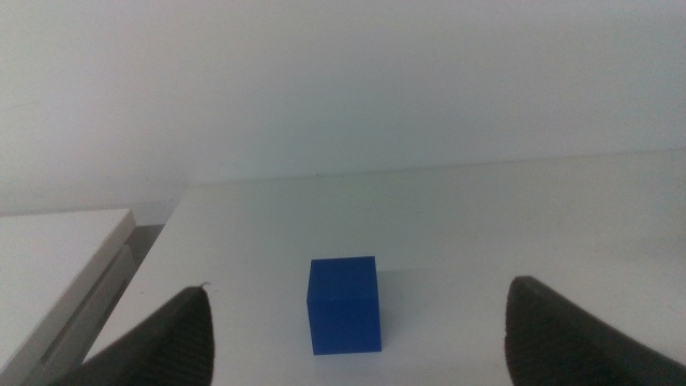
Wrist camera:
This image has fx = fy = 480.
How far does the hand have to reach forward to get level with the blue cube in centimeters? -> 19.7 cm
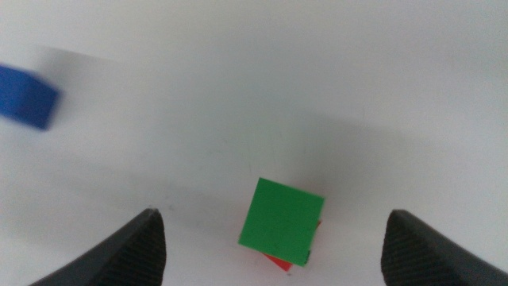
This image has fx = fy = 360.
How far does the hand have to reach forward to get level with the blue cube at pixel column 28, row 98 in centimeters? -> 24.7 cm
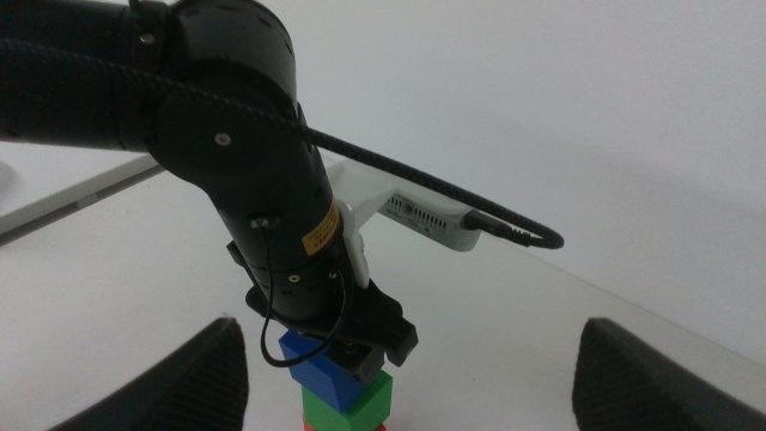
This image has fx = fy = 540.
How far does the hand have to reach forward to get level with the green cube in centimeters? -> 22.5 cm
